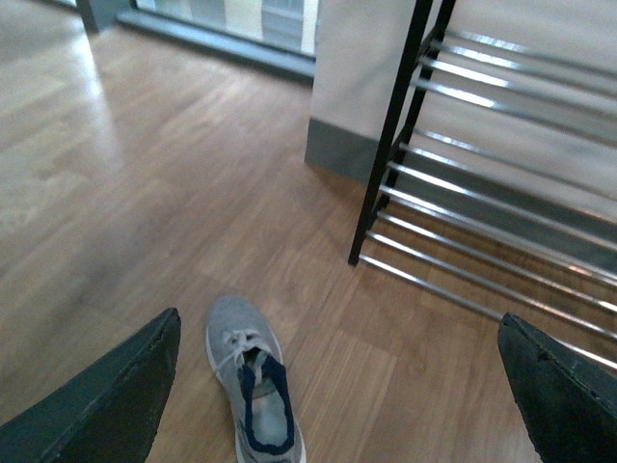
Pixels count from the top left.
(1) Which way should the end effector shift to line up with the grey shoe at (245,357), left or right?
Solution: Left
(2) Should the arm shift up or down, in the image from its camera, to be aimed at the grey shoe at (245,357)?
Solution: Down
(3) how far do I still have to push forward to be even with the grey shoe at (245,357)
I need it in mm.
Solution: 277 mm
